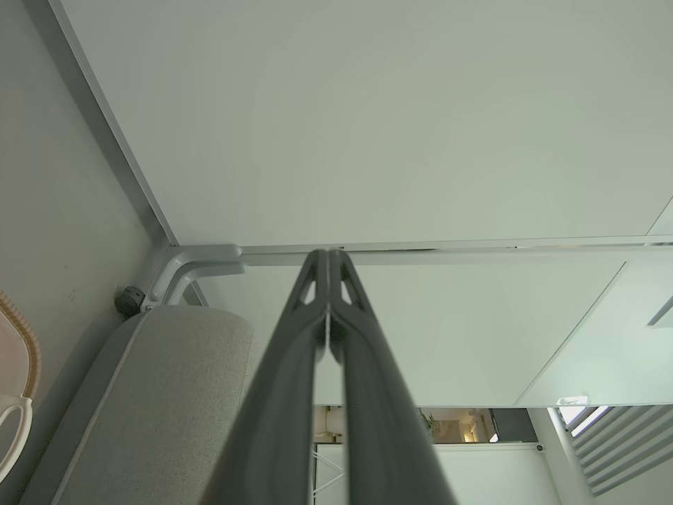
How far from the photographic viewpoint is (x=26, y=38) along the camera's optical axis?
490 millimetres

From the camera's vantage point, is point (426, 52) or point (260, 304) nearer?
point (426, 52)

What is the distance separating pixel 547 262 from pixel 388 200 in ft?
1.486

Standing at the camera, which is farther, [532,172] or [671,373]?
[671,373]

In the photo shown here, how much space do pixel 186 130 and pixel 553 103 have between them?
2.157 feet

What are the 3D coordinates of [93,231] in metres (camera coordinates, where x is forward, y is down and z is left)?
(0.654, -0.041, 0.486)

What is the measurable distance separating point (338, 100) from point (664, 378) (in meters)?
1.647

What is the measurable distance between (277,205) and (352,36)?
36.6cm

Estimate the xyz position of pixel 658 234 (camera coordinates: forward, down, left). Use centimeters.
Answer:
(80.5, -4.1, -74.8)

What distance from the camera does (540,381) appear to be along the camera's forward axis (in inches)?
52.90

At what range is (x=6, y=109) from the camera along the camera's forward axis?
46.4 centimetres

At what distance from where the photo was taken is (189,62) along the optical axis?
21.25 inches

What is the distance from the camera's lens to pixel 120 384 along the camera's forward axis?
1.777ft

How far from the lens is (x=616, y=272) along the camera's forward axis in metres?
0.898

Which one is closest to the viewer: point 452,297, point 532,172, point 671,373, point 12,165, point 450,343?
point 12,165

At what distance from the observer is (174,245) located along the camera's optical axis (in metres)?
0.848

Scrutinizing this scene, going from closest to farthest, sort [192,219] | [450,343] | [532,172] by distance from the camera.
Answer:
[532,172] < [192,219] < [450,343]

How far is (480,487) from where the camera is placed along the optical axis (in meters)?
3.435

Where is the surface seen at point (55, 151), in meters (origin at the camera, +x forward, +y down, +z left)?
(0.558, -0.176, 0.491)

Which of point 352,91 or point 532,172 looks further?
point 532,172

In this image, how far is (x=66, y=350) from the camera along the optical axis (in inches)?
22.90

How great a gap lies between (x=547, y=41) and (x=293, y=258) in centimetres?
65.9

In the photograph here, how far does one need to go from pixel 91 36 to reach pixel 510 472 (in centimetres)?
447.9
